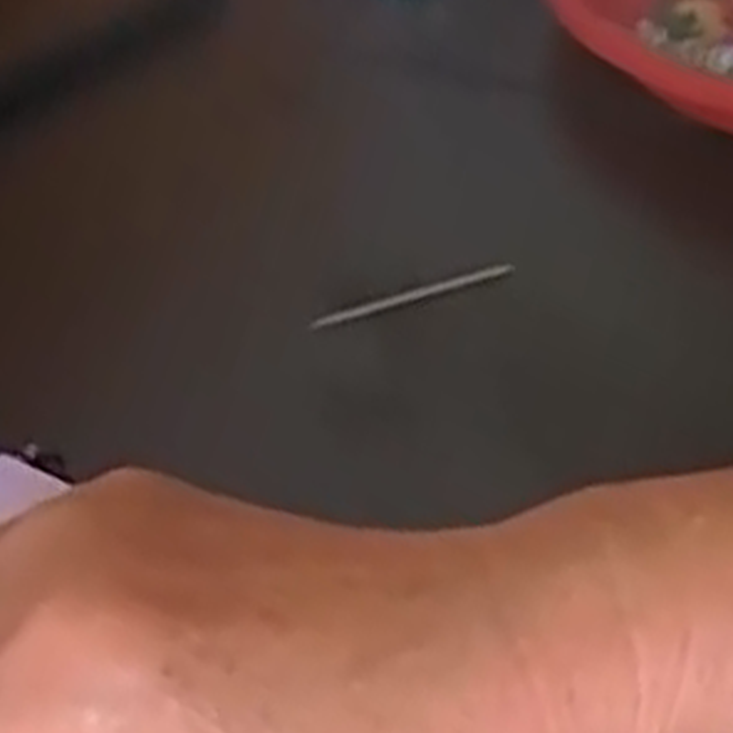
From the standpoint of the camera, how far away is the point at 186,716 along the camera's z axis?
0.709 feet

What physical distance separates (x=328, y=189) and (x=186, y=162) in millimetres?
63

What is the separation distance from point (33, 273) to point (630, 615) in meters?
0.505

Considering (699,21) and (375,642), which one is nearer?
(375,642)

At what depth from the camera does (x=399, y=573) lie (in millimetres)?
245

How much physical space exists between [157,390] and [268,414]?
0.051m

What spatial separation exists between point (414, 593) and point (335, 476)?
0.491 metres

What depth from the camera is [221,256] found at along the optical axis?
66.5 centimetres

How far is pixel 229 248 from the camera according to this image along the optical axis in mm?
662

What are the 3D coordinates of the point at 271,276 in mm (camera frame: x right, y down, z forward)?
(-39, -37, 661)

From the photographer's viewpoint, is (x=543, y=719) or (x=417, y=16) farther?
(x=417, y=16)

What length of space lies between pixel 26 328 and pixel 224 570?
1.676 ft

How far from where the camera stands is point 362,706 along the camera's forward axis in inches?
8.95

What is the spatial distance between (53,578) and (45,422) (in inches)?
21.06

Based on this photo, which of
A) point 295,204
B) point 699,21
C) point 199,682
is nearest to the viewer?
point 199,682

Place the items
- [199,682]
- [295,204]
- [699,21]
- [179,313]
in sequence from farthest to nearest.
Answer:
[179,313], [295,204], [699,21], [199,682]

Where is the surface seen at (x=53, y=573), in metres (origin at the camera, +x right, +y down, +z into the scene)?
(-0.042, 0.028, 0.222)

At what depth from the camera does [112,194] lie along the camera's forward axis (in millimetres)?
667

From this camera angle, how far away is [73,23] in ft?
2.040

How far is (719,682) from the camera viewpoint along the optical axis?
24.6 cm

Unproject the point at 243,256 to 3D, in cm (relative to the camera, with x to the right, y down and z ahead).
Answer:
(-5.0, -4.5, 66.0)

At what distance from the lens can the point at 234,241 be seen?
0.657 m

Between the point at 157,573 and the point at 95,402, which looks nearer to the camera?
the point at 157,573
